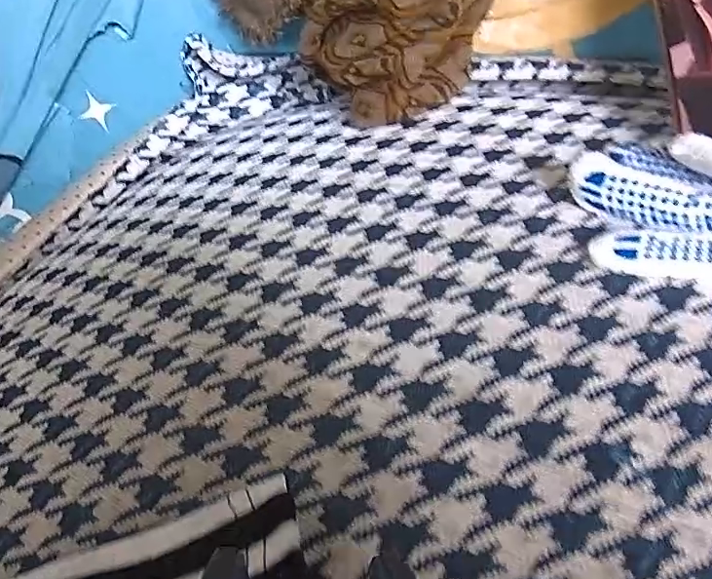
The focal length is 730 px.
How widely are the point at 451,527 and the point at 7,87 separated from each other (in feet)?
1.333

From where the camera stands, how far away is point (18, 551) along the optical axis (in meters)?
0.225

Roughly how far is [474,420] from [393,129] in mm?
223

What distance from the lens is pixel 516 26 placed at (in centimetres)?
41.6

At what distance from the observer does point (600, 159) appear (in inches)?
10.96

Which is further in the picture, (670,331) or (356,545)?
(670,331)

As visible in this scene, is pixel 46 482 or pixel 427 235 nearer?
pixel 46 482

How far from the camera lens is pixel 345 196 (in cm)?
35.1

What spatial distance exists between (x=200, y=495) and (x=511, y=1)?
13.12 inches

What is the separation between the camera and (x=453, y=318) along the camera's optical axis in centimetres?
26.2

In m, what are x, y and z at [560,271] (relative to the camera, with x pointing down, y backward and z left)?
(-0.008, -0.266, -0.077)

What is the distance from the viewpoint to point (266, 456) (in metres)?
0.233

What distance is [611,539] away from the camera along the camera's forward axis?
0.577 ft

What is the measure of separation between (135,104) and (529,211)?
324mm

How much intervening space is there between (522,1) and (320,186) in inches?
6.76

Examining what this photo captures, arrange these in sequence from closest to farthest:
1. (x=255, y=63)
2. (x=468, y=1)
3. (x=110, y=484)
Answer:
(x=110, y=484) < (x=468, y=1) < (x=255, y=63)

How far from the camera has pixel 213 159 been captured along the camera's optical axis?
1.460 ft

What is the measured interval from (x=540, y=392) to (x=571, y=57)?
0.855ft

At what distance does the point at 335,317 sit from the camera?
280 millimetres

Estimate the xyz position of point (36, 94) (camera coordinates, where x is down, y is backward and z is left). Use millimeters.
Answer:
(-138, -445, 211)

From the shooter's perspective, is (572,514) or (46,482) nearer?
(572,514)

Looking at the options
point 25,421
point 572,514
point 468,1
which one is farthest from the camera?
point 468,1

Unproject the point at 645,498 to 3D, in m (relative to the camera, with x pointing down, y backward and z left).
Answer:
(0.055, -0.182, -0.080)
